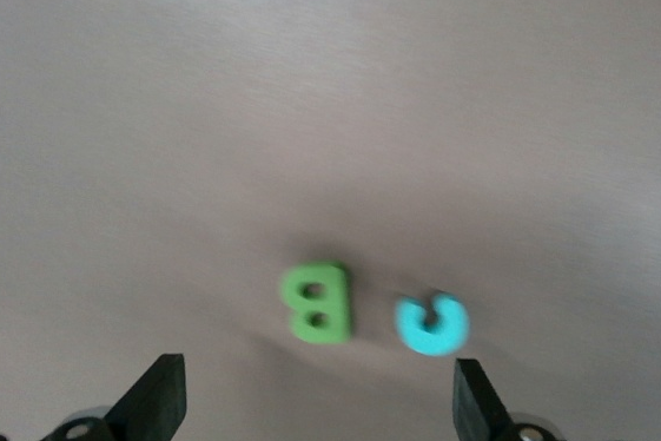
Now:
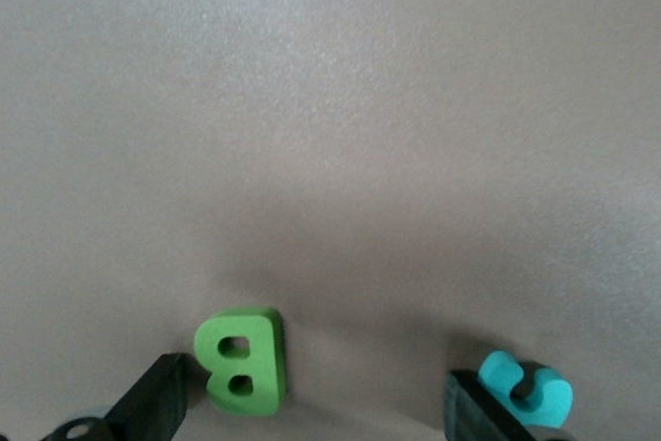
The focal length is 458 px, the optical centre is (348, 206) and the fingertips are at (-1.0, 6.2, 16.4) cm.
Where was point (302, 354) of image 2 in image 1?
[366, 298]
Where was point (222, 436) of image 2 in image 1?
[301, 362]
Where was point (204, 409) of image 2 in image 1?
[287, 338]
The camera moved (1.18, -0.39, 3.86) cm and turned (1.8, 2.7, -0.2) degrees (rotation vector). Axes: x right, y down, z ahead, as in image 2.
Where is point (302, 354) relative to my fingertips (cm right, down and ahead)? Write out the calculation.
Same point in image 1: (366, 298)
Lens distortion: small
Corrected for the turn = (366, 298) rotated by (-1.8, -2.7, 0.2) degrees = (344, 313)
Disparity in x = 344 - 302 = 42 px
Pixels from centre = 344 - 348 = -4 px
Depth = (focal length * move right - pixels from centre * move ahead) / disparity = (458 * 1.18 - (-4) * 3.86) / 42 = (540.44 - (-15.44)) / 42 = 555.88 / 42 = 13.2 cm
Right of the camera = (x - centre x) * depth / focal length = (302 - 348) * 13.2 / 458 = -1.3 cm
Down from the camera = (y - centre y) * depth / focal length = (354 - 206) * 13.2 / 458 = 4.3 cm
Offset = (right, down, depth) - fingertips = (-1.3, 4.3, 13.2) - (-1.0, 6.2, 16.4) = (-0.3, -1.9, -3.2) cm
Would closing now pinch that exact spot? no
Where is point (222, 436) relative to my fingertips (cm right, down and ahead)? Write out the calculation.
Same point in image 1: (301, 362)
Lens distortion: small
Corrected for the turn = (301, 362) rotated by (-1.8, -2.7, 0.2) degrees = (278, 379)
Disparity in y = 379 - 436 = -57 px
Pixels from centre = 379 - 206 = 173 px
Depth = (focal length * move down - pixels from centre * move ahead) / disparity = (458 * (-0.39) - 173 * 3.86) / (-57) = (-178.62 - 667.78) / (-57) = -846.4 / (-57) = 14.8 cm
Right of the camera: about -4.2 cm
Down from the camera: about 7.5 cm
Offset = (right, down, depth) - fingertips = (-4.2, 7.5, 14.8) - (-1.0, 6.2, 16.4) = (-3.2, 1.3, -1.6) cm
Would closing now pinch that exact spot? maybe
